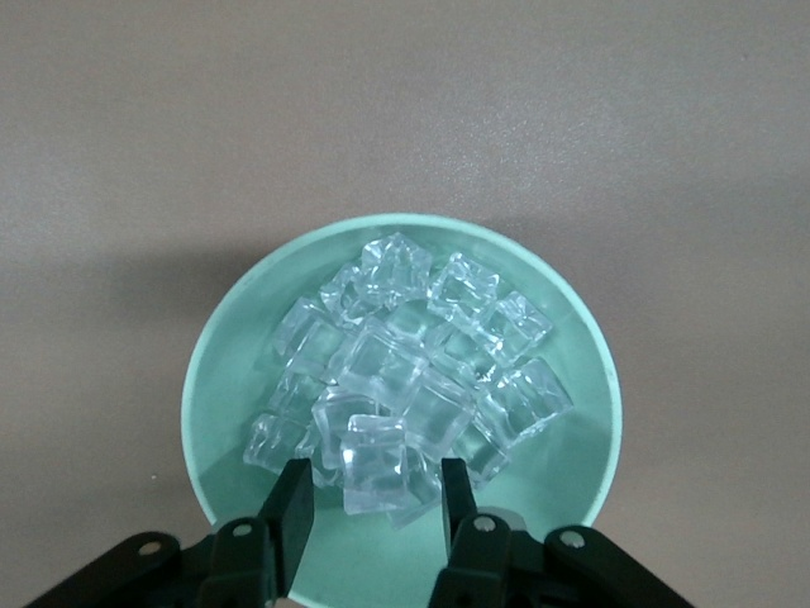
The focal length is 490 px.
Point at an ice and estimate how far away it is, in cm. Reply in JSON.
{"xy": [372, 446], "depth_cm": 17.1}
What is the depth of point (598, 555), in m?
0.101
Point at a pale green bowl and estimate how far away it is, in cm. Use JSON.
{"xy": [358, 564], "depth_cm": 17.2}
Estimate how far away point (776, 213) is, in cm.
18.9
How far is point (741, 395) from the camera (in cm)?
20.2
